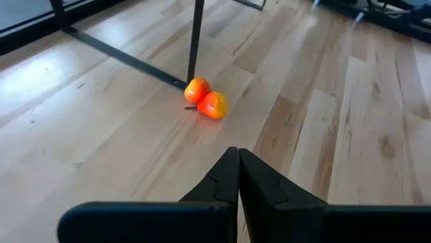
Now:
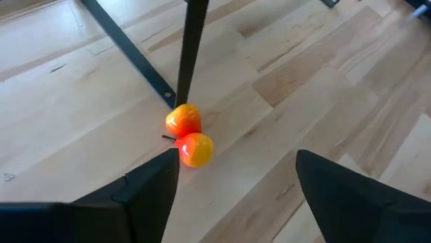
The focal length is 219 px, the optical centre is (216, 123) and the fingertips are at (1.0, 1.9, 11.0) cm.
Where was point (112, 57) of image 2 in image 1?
[120, 69]
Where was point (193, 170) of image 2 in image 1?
[219, 122]
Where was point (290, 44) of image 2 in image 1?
[245, 35]
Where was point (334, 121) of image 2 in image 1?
[298, 72]
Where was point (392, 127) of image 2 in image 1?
[336, 67]
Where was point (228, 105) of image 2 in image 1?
[222, 79]
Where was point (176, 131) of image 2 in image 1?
[196, 98]
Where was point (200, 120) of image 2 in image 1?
[210, 87]
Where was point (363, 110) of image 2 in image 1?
[311, 62]
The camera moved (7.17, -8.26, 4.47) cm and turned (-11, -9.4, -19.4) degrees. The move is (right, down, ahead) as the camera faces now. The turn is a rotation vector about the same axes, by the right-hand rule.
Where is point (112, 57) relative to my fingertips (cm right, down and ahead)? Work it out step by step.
Same point in image 1: (120, 69)
Lens distortion: small
With the camera's turn undone = (120, 69) rotated by (11, 9.4, 19.4) degrees = (185, 2)
Disparity in x = 185 - 112 = 73 px
Pixels from centre = 185 - 216 = -31 px
Depth = (focal length * move right - pixels from centre * move ahead) / disparity = (219 * 7.17 - (-31) * 4.47) / 73 = (1570.23 - (-138.57)) / 73 = 1708.8 / 73 = 23.4 cm
Right of the camera: about -11.3 cm
Down from the camera: about -7.1 cm
Offset = (right, down, depth) - fingertips = (-11.3, -7.1, 23.4) - (1.0, 1.9, 11.0) = (-12.3, -9.0, 12.4) cm
Would closing now pinch that exact spot? no
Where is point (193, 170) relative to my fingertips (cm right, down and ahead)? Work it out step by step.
Same point in image 1: (219, 122)
Lens distortion: small
With the camera's turn undone = (219, 122) rotated by (11, 9.4, 19.4) degrees = (263, 87)
Disparity in y = 87 - 170 = -83 px
Pixels from centre = 87 - 123 = -36 px
Depth = (focal length * move down - pixels from centre * move ahead) / disparity = (219 * (-8.26) - (-36) * 4.47) / (-83) = (-1808.94 - (-160.92)) / (-83) = -1648.02 / (-83) = 19.9 cm
Right of the camera = (x - centre x) * depth / focal length = (193 - 216) * 19.9 / 219 = -2.1 cm
Down from the camera = (y - centre y) * depth / focal length = (170 - 123) * 19.9 / 219 = 4.3 cm
Offset = (right, down, depth) - fingertips = (-2.1, 4.3, 19.9) - (1.0, 1.9, 11.0) = (-3.1, 2.4, 8.9) cm
Would closing now pinch that exact spot? no
